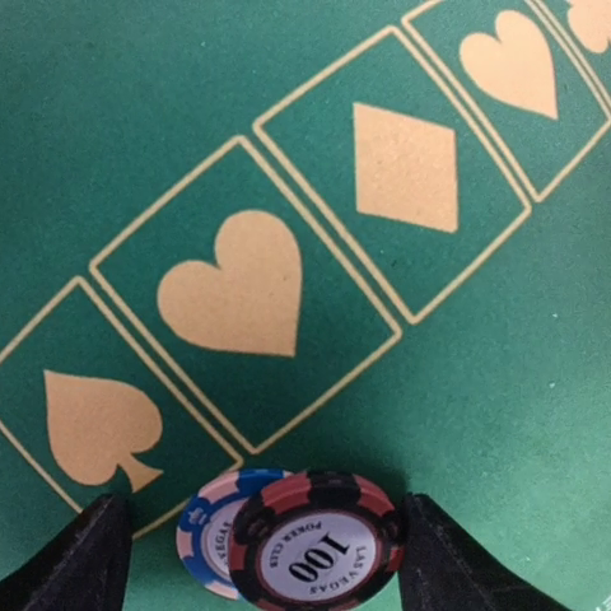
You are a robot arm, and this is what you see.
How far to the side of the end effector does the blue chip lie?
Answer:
left 13 millimeters
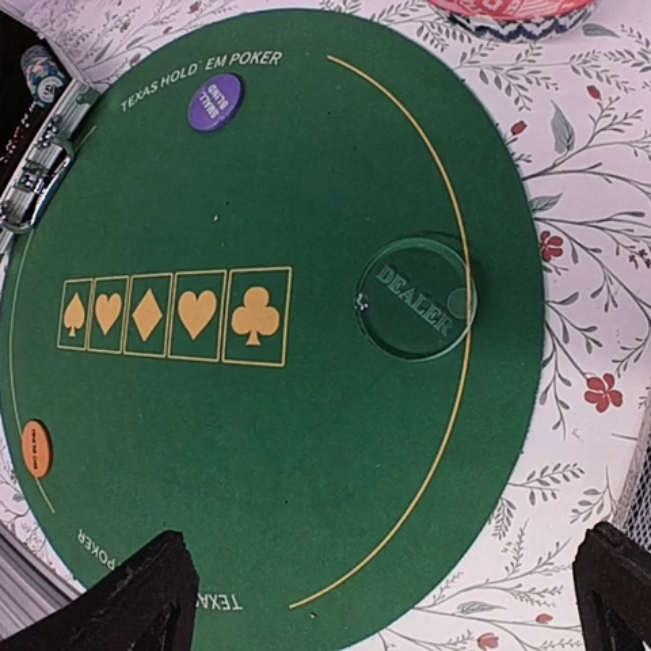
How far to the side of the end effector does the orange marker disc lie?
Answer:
left 297 millimeters
